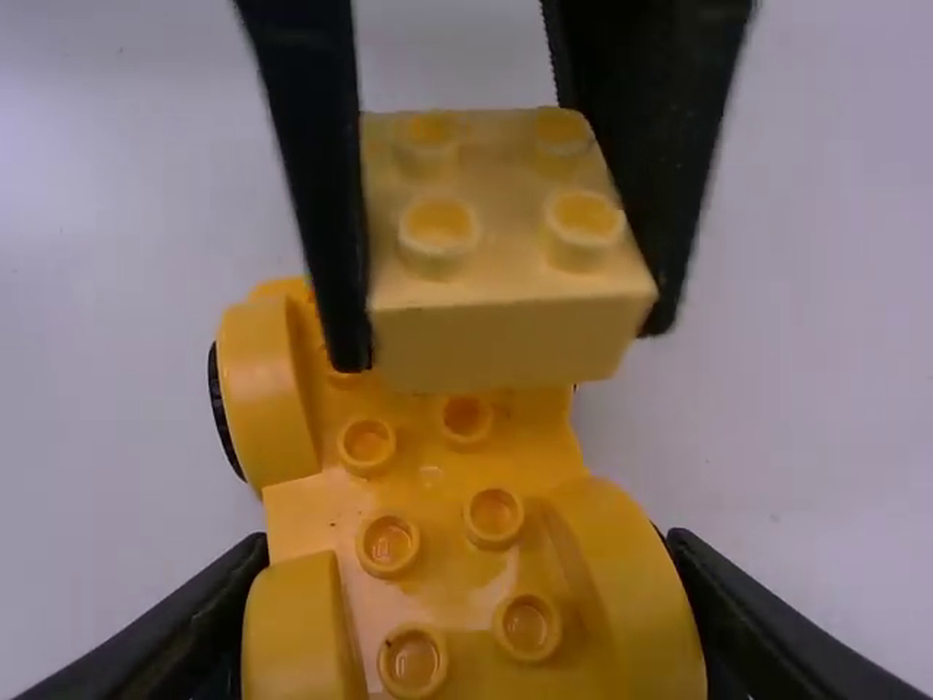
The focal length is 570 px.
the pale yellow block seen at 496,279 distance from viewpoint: 6.3 centimeters.
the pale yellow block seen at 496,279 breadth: 3.0 centimeters.
